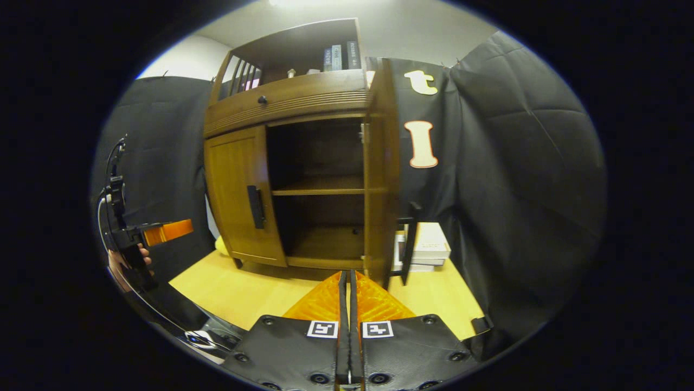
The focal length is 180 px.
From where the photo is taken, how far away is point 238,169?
449 mm

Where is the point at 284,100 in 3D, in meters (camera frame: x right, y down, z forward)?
(-0.172, -0.305, 0.382)

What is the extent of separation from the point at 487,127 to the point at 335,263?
1.089 metres

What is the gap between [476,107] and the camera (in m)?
0.684

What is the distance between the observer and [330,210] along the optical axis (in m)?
0.854

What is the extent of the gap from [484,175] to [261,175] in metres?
1.039

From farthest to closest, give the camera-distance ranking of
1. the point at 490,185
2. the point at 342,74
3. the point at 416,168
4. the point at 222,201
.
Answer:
1. the point at 416,168
2. the point at 490,185
3. the point at 222,201
4. the point at 342,74

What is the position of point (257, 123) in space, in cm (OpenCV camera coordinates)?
(-26.0, -24.8, 41.0)

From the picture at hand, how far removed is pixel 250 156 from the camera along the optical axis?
0.435 metres

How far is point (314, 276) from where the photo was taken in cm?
62.2

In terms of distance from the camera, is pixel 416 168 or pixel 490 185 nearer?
pixel 490 185

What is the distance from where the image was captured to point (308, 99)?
1.242ft

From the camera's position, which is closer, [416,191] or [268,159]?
[268,159]

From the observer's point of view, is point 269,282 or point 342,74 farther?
point 269,282

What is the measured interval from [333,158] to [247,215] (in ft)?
1.510

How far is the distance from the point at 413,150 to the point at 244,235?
0.966 metres

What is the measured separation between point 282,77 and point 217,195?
768 millimetres

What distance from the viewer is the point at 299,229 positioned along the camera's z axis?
828 mm

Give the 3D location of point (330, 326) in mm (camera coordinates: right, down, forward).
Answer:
(-9, 70, 63)

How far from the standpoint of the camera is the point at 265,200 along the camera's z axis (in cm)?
47.4

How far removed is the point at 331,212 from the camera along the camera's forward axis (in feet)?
2.808

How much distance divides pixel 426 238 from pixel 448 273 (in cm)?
19.4

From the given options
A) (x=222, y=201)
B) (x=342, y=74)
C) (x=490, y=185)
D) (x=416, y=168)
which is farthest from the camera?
(x=416, y=168)
